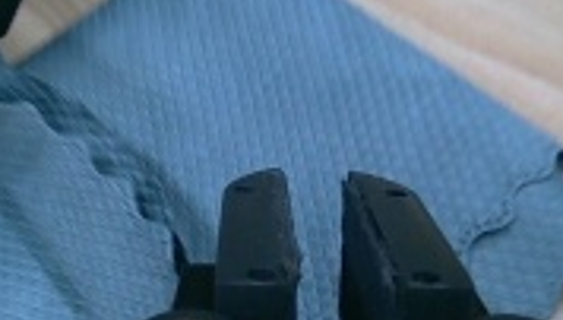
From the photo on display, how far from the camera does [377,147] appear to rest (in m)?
0.15

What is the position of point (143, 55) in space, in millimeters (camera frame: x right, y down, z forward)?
(-35, -26, 176)

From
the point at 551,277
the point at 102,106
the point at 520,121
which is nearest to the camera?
the point at 551,277

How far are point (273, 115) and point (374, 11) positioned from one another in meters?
0.05

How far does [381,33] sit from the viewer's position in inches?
6.63

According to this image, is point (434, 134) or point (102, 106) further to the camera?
point (102, 106)

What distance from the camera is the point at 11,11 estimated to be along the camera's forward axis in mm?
139

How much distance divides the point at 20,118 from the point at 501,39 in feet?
0.39

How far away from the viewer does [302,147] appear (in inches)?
6.10

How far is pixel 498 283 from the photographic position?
0.401 ft

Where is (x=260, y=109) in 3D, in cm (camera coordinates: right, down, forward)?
(-0.5, -1.2, 16.3)

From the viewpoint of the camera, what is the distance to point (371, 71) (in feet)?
0.53

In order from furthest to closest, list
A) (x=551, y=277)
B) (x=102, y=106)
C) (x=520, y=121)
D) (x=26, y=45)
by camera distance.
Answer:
(x=26, y=45) → (x=102, y=106) → (x=520, y=121) → (x=551, y=277)

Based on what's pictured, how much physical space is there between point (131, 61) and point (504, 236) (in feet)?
0.33

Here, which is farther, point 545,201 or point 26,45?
point 26,45

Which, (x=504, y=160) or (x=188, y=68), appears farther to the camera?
(x=188, y=68)

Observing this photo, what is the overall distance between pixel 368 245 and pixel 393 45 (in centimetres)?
9.3

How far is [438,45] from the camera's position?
18.0 centimetres

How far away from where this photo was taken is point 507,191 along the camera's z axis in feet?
0.43

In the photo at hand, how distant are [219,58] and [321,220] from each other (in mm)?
53

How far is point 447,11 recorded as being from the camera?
187 millimetres

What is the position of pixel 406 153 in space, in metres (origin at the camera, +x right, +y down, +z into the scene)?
(0.026, -0.001, 0.145)
